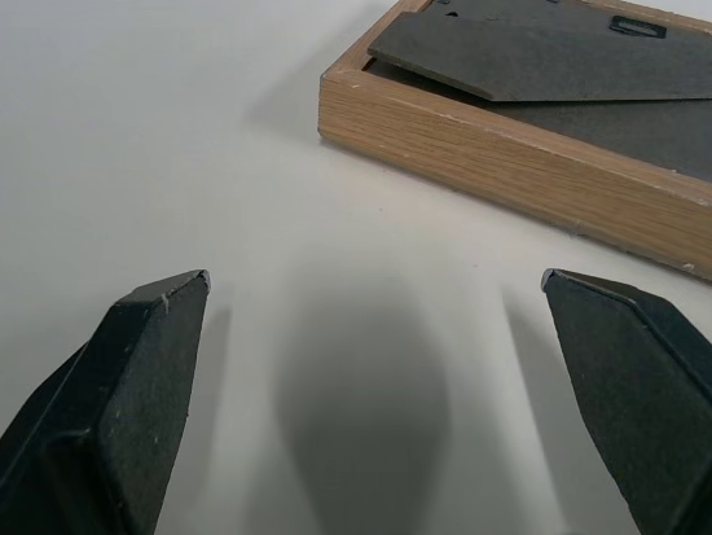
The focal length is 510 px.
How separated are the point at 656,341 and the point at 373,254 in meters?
0.07

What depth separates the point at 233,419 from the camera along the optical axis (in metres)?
0.10

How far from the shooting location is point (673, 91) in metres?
0.17

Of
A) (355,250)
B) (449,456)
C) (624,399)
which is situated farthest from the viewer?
(355,250)

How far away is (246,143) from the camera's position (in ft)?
0.53

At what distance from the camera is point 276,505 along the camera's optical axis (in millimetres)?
93

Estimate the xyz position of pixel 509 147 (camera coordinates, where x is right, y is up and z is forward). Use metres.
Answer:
(0.041, 0.032, 0.137)

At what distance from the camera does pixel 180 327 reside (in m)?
0.09

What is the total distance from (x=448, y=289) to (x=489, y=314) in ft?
0.04

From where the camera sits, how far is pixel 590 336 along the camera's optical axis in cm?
8.8

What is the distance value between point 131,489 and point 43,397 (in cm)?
1.6

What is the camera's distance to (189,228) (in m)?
0.13

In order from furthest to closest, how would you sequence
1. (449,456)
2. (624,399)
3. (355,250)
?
1. (355,250)
2. (449,456)
3. (624,399)

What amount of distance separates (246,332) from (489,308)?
59 mm

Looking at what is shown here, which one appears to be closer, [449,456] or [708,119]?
[449,456]

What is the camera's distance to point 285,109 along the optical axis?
0.570 ft

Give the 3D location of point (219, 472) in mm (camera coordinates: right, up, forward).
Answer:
(-26, -39, 96)

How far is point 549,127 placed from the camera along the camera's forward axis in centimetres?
14.3

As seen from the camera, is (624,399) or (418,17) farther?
(418,17)

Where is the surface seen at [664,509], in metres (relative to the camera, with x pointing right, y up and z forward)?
(0.041, -0.032, 0.069)

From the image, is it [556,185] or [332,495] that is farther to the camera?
[556,185]

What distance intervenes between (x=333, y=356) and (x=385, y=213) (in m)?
0.05

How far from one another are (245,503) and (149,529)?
0.085 ft
